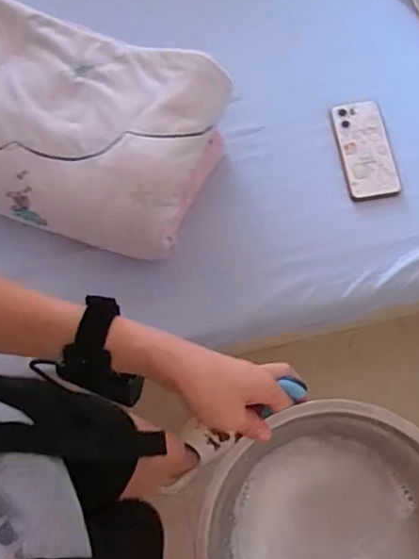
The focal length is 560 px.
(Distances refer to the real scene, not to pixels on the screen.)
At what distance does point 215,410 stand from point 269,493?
12.9 centimetres

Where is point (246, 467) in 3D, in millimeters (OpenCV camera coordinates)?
(33, 170, 503)

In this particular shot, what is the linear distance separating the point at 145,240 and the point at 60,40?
296 millimetres

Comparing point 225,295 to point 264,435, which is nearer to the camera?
point 264,435

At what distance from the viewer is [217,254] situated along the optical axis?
84.3 centimetres

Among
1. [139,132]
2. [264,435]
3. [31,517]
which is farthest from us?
[139,132]

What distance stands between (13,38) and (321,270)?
0.539 metres

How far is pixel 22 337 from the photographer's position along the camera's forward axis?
0.413 metres

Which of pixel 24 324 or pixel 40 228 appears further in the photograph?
pixel 40 228

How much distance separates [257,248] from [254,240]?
13 millimetres

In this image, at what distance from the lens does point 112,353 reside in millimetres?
418

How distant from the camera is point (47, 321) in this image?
0.408 m

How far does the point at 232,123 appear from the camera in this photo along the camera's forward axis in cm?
91.7

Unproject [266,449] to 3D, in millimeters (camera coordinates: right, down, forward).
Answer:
(53, 156, 511)

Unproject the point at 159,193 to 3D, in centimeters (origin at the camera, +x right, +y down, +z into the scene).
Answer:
(-6.2, -10.5, 70.7)

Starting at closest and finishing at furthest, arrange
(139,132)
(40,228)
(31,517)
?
(31,517), (139,132), (40,228)

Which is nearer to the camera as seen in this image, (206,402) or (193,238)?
(206,402)

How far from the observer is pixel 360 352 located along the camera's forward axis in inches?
64.20

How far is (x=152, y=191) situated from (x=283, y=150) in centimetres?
29.5

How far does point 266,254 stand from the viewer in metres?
0.852

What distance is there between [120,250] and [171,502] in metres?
0.463

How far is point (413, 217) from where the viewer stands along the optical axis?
85.6 centimetres

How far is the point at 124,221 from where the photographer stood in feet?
2.459
